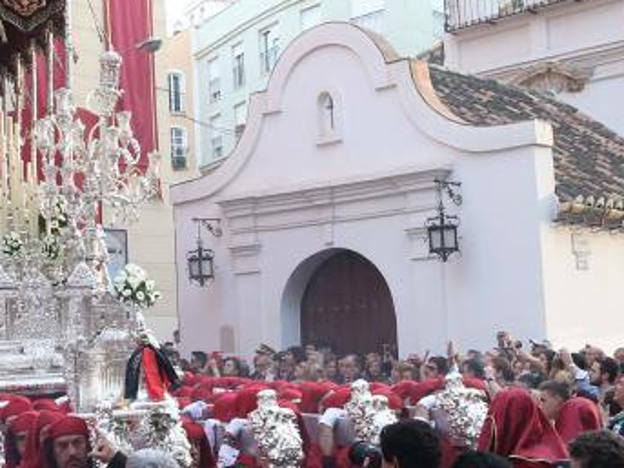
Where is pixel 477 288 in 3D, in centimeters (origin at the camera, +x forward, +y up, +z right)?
(1650, -76, 229)

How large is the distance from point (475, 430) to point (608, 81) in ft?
52.0

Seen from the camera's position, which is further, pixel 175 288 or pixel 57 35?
pixel 175 288

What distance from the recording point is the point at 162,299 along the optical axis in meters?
21.9

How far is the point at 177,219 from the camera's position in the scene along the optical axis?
2040cm

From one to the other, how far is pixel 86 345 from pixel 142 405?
12.8 feet

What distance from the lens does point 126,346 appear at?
10759mm

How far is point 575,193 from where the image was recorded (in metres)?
16.5

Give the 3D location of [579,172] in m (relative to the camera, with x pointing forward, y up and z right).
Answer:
(17.65, 0.92, 3.97)

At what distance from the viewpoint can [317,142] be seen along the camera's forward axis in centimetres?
1864

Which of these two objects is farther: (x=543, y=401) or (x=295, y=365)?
(x=295, y=365)

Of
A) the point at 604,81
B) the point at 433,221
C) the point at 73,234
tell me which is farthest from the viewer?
the point at 604,81

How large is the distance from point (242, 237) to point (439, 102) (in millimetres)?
4128

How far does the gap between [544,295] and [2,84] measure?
7.40m

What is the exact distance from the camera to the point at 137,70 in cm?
2194

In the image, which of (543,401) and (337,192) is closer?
(543,401)

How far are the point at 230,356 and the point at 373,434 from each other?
12.0 metres

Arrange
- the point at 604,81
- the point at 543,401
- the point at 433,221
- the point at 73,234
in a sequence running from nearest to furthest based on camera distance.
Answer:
the point at 543,401
the point at 73,234
the point at 433,221
the point at 604,81

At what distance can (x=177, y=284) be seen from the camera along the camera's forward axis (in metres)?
20.7

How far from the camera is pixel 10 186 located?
1197 centimetres

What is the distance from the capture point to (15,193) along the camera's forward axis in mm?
11852

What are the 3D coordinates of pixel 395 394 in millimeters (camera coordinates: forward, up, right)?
(8228, -1104, 578)

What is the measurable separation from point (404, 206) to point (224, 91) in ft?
85.0
